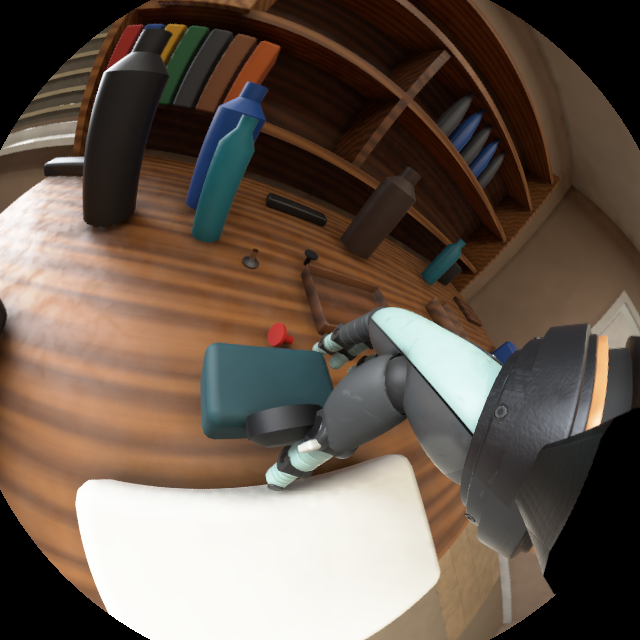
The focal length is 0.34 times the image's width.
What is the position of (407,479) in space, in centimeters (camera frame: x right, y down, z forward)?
(7.9, 14.5, 15.0)

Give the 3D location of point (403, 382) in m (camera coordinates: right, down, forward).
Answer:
(0.028, 0.021, 0.069)

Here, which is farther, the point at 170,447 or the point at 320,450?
the point at 170,447

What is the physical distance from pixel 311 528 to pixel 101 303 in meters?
0.28

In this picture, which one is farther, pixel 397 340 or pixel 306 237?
pixel 306 237

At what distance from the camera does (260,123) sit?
24.6cm

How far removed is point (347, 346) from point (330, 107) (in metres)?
0.83

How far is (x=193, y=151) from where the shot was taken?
0.51 metres

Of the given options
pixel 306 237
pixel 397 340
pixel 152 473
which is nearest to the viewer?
pixel 397 340

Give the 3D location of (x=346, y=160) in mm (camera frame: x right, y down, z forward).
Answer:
(83, -497, 552)

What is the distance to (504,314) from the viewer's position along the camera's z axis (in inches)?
64.21

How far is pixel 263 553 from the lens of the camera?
0.07 m

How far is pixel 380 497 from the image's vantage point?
0.13 m

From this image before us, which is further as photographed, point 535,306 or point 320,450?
point 535,306

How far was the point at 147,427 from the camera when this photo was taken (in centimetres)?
12.4

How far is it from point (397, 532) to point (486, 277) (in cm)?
237.3

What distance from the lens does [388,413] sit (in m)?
0.07

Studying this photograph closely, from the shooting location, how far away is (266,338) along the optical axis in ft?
0.83

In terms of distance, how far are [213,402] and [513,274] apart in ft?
8.30

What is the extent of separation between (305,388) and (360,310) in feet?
0.93

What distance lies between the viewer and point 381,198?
17.74 inches

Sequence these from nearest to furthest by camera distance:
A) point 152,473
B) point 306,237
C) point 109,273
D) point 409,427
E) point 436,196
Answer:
point 152,473 → point 109,273 → point 409,427 → point 306,237 → point 436,196

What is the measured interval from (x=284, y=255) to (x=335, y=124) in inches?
24.52
